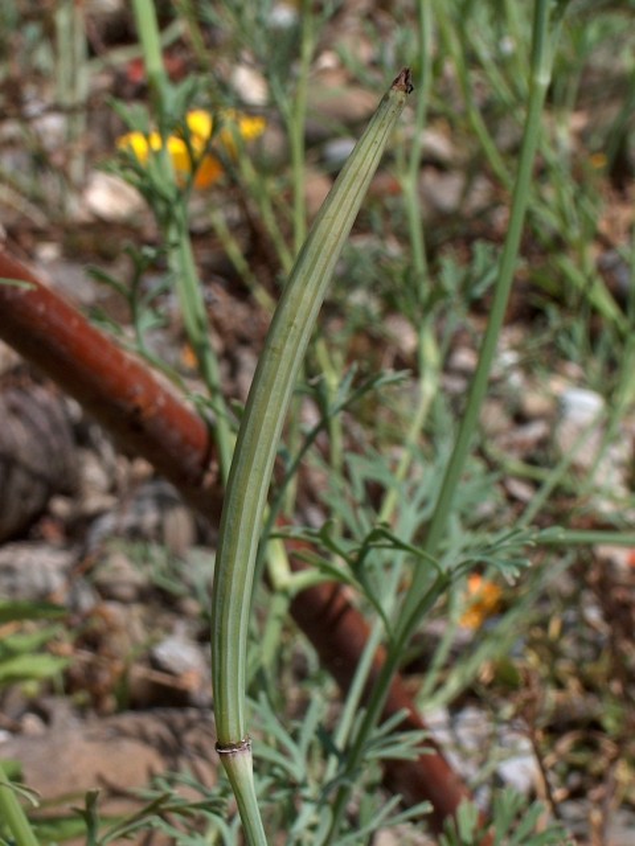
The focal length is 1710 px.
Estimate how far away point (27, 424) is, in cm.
39.0
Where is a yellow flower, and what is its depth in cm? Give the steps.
Position in the image: (196, 143)
Edges: (119, 148), (263, 130)
Size in the image = √((263 - 119)² + (148 - 130)²) = 145 px
Physical size ≈ 3.0 cm
Distance = focal length × physical size / size in the image = 1710 × 3.0 / 145 = 35.4 cm
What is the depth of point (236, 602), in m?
0.19
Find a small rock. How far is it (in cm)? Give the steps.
Position in the image: (111, 198)
Edges: (86, 185), (139, 213)
Size in the image = √((139 - 86)² + (213 - 185)²) = 60 px
Physical size ≈ 1.7 cm
Distance = focal length × physical size / size in the image = 1710 × 1.7 / 60 = 48.5 cm
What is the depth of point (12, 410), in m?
0.39
